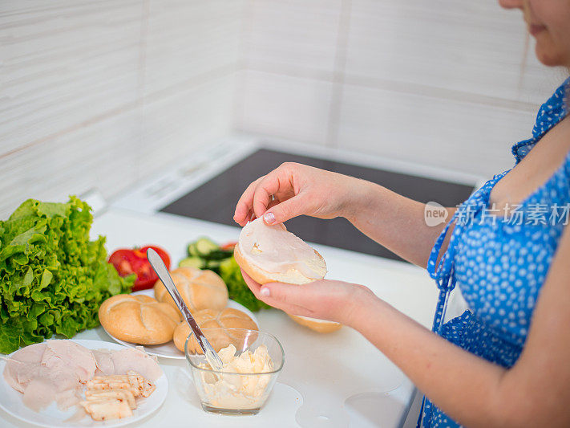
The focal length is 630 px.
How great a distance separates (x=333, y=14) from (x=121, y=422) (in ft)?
5.11

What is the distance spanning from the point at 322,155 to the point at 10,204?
45.1 inches

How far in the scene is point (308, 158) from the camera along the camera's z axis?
207 cm

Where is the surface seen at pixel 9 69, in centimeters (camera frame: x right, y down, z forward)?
(-48, -25, 109)

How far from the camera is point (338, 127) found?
83.4 inches

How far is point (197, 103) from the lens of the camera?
1.91 m

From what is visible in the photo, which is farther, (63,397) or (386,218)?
(386,218)

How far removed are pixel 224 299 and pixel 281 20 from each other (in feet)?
4.16

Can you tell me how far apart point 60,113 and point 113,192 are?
33 cm

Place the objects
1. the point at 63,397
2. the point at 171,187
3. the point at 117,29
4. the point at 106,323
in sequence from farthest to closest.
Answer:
the point at 171,187, the point at 117,29, the point at 106,323, the point at 63,397

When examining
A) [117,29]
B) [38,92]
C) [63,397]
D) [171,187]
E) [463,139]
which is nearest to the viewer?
[63,397]

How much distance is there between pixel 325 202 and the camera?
1014 millimetres

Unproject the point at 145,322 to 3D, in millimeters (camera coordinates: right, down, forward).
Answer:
(-217, 168, 976)

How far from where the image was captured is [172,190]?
168 centimetres

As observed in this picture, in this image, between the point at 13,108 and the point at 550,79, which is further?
the point at 550,79

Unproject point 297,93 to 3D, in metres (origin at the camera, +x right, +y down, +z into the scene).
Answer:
(0.04, -0.41, 2.12)

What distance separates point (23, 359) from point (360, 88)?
147 cm

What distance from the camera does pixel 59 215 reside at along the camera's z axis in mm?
969

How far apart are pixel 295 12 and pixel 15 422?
1609 mm

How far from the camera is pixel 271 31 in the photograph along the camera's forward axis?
2.10 metres

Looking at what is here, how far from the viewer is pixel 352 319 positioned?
791 mm

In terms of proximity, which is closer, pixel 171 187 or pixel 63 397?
pixel 63 397

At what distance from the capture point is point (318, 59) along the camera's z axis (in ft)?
6.78
